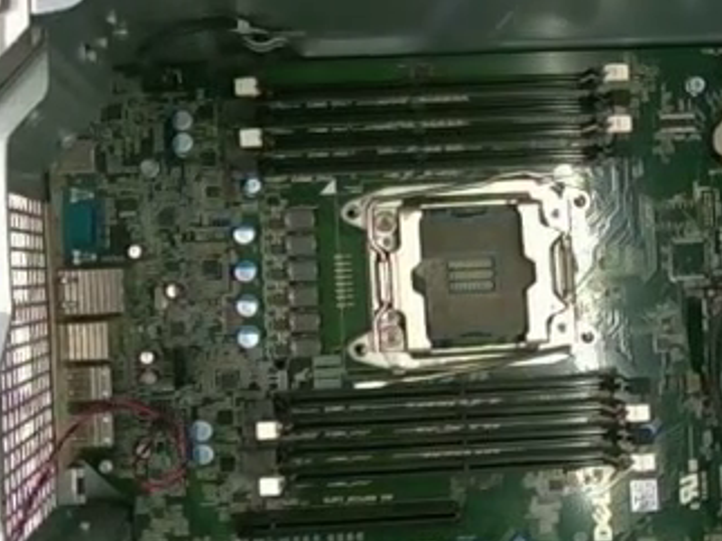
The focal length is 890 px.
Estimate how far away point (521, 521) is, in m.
0.36
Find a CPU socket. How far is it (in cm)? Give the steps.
Location: (474, 261)
Edge pixels: (370, 275), (574, 269)
Span in pixels = √((574 − 370)² + (275 − 269)²) = 204 px
Actual span ≈ 8.3 cm
Distance = focal length × actual span ÷ span in pixels = 890 × 8.3 ÷ 204 = 36.2 cm
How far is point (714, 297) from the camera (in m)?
0.36
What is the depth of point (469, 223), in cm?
36.0
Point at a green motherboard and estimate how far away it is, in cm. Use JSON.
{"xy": [514, 436], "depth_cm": 35.9}
